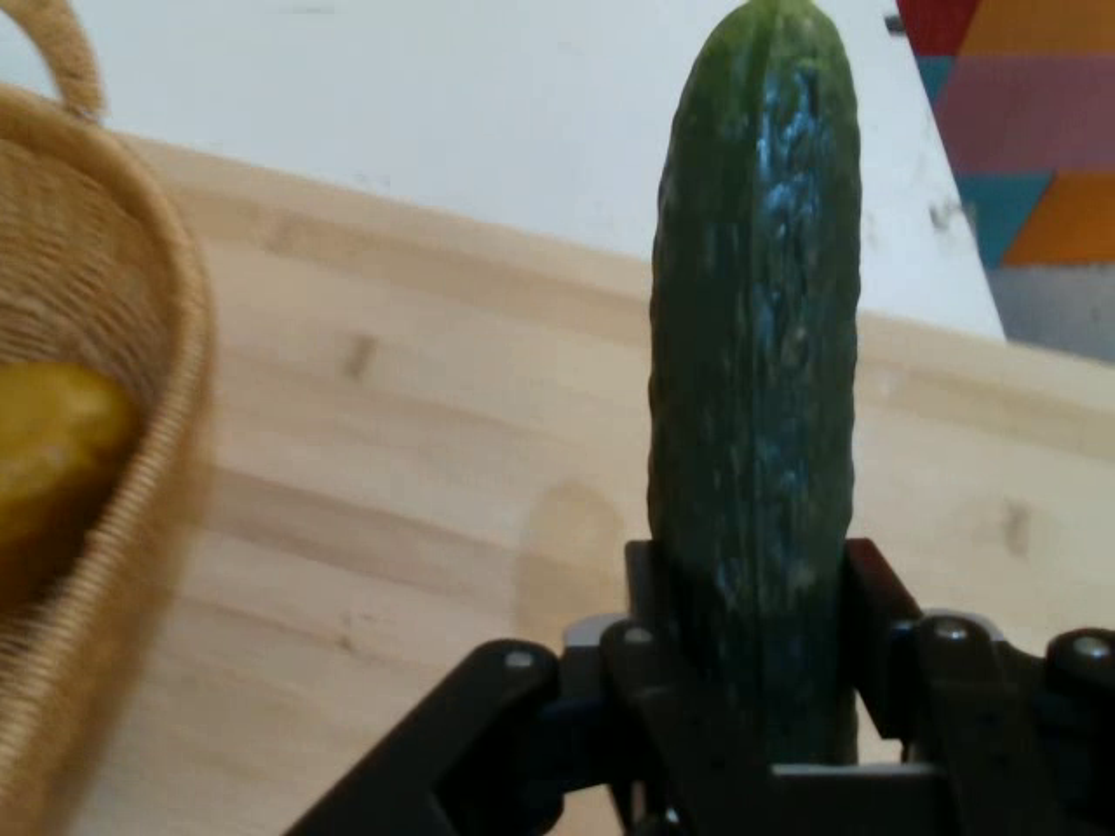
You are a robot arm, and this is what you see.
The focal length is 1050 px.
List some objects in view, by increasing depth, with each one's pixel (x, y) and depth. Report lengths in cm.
- yellow vegetable: [68, 432], 32.6 cm
- wicker basket: [100, 269], 40.4 cm

